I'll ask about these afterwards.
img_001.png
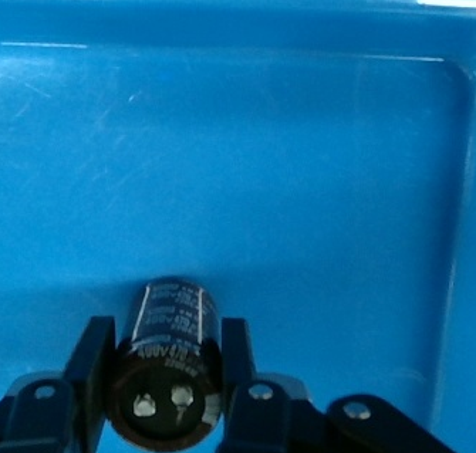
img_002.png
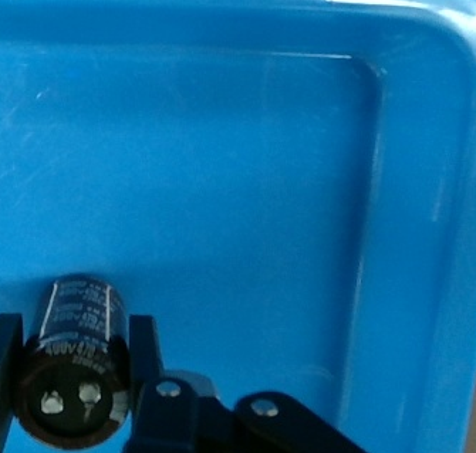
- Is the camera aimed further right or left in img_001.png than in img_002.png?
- Left
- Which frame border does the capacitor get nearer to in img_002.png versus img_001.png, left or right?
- Left
